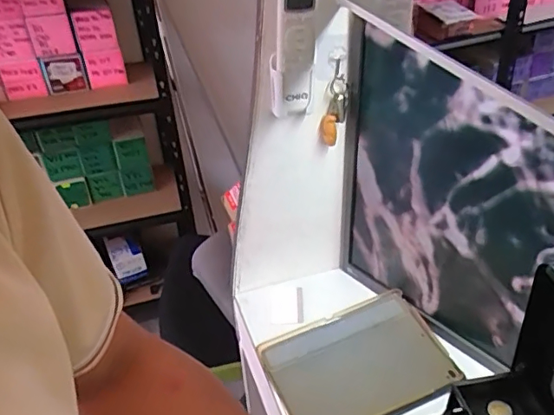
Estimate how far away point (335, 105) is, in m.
0.687
